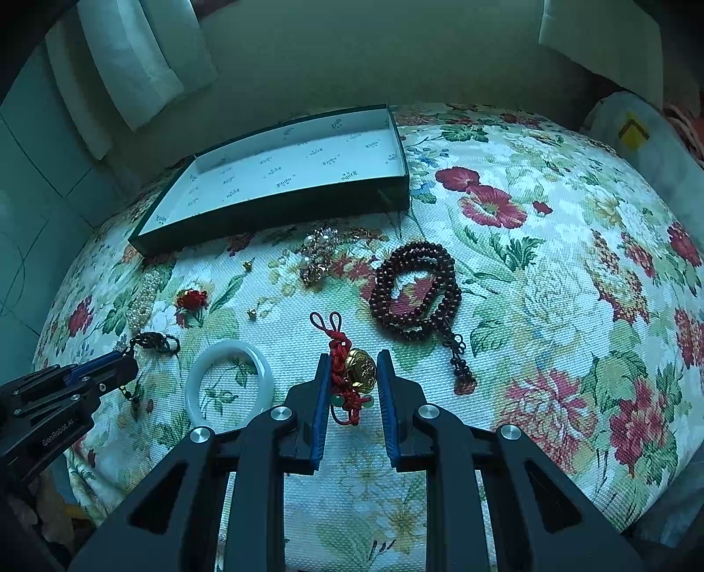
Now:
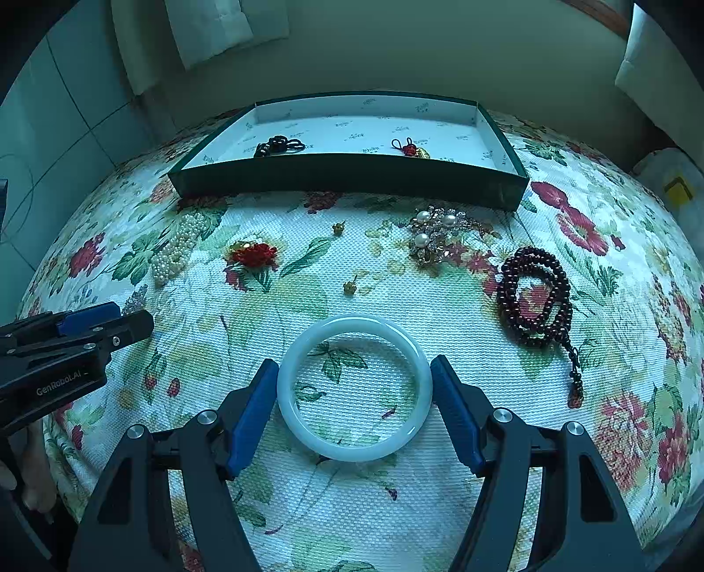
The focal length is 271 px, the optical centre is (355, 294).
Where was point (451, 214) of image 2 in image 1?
[326, 234]
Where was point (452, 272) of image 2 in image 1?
[334, 284]
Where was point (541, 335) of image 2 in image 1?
[418, 328]
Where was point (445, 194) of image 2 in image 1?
[337, 212]
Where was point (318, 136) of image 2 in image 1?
[245, 178]
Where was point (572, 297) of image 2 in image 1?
[466, 281]
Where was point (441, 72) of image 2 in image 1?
[365, 78]
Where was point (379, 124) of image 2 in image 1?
[296, 153]
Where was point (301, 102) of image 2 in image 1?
[232, 146]
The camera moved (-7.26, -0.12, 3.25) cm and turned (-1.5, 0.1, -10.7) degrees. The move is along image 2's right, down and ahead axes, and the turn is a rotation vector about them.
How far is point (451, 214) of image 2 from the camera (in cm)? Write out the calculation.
In image 1: (326, 234)
Lens distortion: too large to triangulate
Estimated depth ≈ 15.5 cm
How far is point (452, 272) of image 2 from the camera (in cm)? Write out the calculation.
In image 1: (334, 284)
Lens distortion: small
With the camera's turn undone = (334, 284) rotated by (1.5, -0.1, 10.7) degrees = (336, 273)
Disparity in x = 336 − 452 = -116 px
Pixels from centre = 336 − 355 = -19 px
Depth = (focal length × move right − pixels from centre × move ahead) / disparity = (271 × (-7.26) − (-19) × 3.25) / (-116) = (-1967.46 − (-61.75)) / (-116) = -1905.71 / (-116) = 16.4 cm
